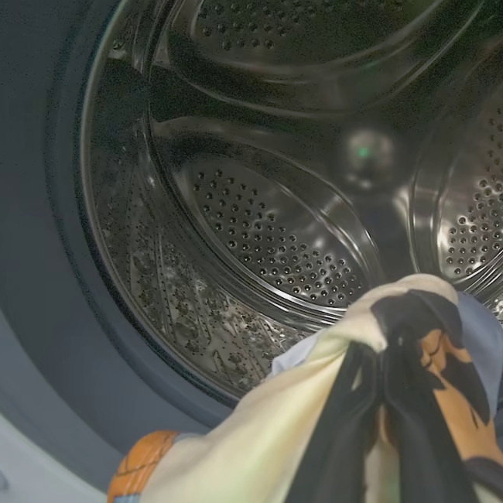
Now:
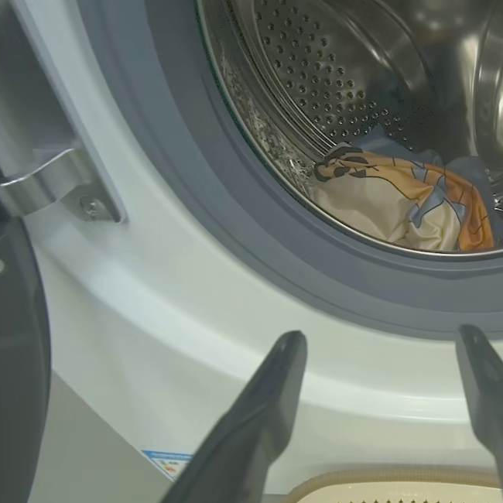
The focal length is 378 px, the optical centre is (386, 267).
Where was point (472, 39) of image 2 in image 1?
[402, 193]
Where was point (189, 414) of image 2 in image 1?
out of view
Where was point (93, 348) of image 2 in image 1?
out of view
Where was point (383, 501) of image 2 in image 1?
out of view
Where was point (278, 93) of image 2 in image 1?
[219, 253]
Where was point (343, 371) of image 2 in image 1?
out of view
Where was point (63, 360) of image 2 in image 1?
out of view
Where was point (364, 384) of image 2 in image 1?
out of view
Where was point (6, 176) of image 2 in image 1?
out of view
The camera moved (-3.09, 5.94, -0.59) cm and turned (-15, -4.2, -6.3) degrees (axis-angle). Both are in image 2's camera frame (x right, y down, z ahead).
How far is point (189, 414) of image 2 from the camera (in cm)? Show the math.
Match in image 1: out of view, so can't triangulate
Depth by eye ≈ 29.9 cm
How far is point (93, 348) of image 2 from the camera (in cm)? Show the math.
Match in image 1: out of view, so can't triangulate
Depth by eye ≈ 24.1 cm
